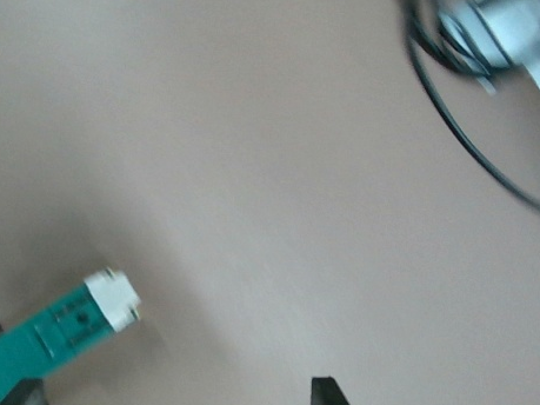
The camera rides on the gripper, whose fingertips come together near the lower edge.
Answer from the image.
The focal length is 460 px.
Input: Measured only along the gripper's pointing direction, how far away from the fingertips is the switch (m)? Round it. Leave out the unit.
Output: 0.17
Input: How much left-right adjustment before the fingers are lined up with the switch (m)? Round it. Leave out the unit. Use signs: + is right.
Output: -0.10
